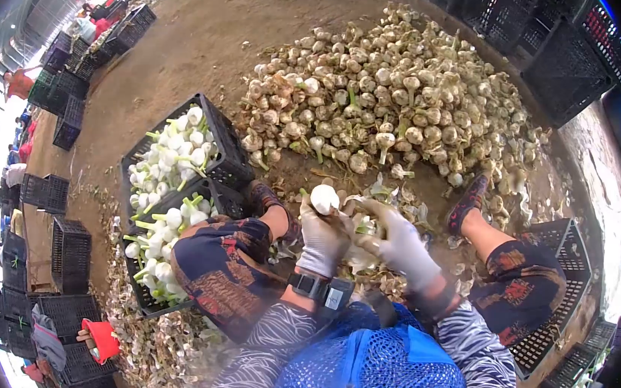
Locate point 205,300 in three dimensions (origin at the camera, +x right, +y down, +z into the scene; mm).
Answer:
(-162, 165, 304)

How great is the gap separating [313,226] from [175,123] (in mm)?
569

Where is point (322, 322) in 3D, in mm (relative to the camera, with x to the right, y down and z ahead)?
(20, 202, 326)

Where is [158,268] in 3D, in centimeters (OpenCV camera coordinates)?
(-41.0, 20.3, 50.8)

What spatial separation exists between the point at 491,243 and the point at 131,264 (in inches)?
42.19

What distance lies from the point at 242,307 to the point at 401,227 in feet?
0.889

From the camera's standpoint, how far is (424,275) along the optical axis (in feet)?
0.967

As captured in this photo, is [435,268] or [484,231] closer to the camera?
[435,268]

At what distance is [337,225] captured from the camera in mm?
409

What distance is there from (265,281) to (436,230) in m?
0.549

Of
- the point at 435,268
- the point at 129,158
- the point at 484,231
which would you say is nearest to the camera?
the point at 435,268

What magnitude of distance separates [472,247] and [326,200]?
0.582 metres

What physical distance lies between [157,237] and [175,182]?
19.1cm

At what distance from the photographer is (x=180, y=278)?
0.301m

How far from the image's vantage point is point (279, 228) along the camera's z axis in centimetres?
64.4

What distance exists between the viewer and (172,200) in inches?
23.58

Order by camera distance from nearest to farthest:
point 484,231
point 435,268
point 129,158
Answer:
point 435,268, point 484,231, point 129,158

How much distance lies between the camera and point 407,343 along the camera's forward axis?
251 mm

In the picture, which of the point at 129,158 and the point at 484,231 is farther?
the point at 129,158

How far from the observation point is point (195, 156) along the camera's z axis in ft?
1.964

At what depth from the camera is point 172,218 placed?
563 millimetres

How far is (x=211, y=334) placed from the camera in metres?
0.584
